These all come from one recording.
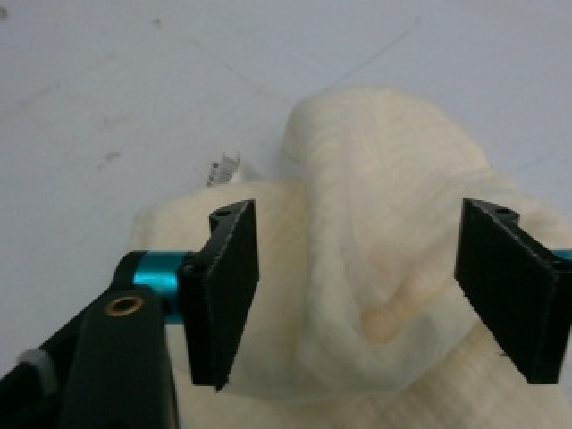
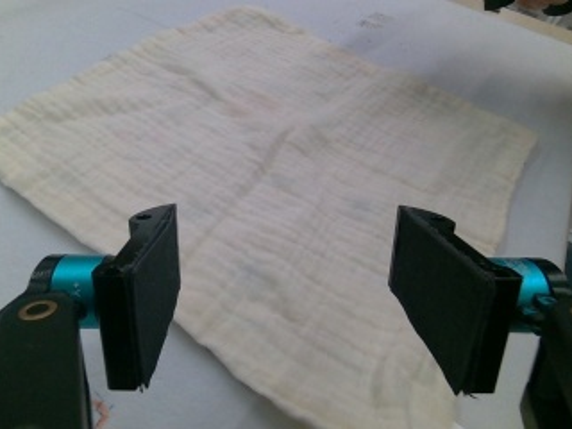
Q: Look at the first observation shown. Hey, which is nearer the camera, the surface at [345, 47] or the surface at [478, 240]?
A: surface at [478, 240]
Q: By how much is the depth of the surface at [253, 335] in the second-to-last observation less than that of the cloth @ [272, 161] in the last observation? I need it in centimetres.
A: 9.1
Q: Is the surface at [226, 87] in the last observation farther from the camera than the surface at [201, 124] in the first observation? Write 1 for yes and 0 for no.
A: 1
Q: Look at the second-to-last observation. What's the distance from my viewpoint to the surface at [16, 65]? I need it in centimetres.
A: 31.7
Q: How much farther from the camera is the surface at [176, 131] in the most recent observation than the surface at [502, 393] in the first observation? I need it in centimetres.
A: 10.7
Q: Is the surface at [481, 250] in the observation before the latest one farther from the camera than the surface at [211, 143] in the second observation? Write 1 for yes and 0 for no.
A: 0
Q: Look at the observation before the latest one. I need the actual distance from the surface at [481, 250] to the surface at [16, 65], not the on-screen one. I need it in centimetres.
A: 36.3
